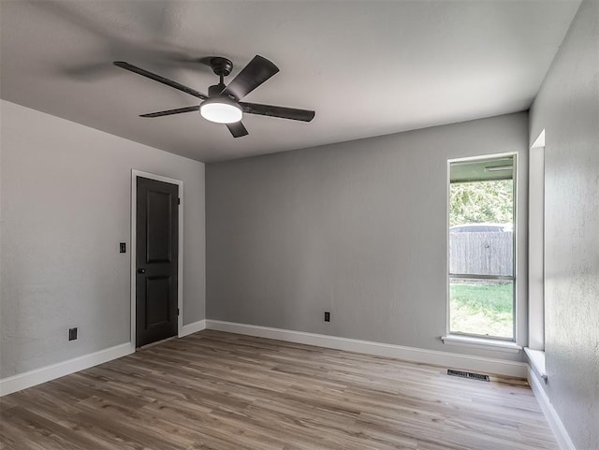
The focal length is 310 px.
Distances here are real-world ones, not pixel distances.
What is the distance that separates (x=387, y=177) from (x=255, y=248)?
6.74 feet

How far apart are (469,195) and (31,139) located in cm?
437

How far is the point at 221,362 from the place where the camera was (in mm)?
3461

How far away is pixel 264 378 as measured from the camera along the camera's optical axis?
3049mm

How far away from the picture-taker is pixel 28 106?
2.86 meters

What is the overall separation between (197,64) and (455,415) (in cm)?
317

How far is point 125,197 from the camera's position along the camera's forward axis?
3.76 m

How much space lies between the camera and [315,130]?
351 cm

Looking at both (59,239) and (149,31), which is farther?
(59,239)

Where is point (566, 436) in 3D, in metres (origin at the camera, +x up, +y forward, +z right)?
(-1.27, 1.89, 1.60)

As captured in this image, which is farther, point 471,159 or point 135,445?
point 471,159

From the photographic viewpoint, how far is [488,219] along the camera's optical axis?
328cm

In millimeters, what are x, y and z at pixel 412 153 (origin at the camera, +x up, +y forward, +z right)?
(798, 3531, 1266)

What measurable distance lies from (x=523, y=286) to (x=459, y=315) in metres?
0.69

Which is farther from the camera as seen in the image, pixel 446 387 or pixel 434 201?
pixel 434 201

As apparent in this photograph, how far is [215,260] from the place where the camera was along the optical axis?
4832 mm

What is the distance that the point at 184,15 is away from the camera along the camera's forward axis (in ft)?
5.56

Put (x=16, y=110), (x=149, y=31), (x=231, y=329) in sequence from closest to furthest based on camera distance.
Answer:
(x=149, y=31) < (x=16, y=110) < (x=231, y=329)

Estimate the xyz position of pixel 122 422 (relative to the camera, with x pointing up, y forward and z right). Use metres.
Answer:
(-1.45, 2.30, -1.30)

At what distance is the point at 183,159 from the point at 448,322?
4.02 meters

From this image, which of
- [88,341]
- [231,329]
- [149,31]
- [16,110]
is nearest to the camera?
[149,31]

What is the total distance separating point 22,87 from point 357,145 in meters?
3.20

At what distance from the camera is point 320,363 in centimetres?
341
